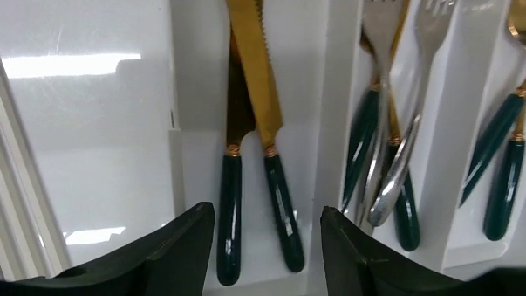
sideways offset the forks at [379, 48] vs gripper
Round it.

2 inches to the right

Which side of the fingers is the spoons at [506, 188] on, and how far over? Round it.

7 inches to the right

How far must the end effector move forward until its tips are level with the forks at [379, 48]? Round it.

3 inches

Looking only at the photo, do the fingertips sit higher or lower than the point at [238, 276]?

higher

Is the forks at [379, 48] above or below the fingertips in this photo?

above

